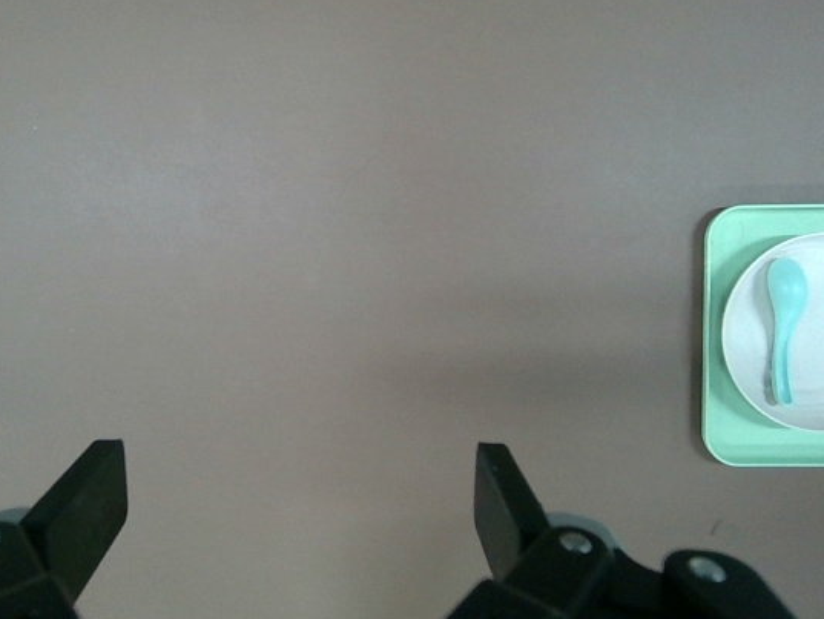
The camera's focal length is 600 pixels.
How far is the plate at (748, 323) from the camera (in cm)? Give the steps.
True span ~ 17.3 cm
Edge pixels: (772, 248), (772, 418)
Span in pixels = 418 - 248 = 170 px
Distance from the camera = focal length * true span / span in pixels = 600 * 17.3 / 170 = 61.1 cm
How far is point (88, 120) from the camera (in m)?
0.611
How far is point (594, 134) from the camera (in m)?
0.598
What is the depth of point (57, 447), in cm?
62.5
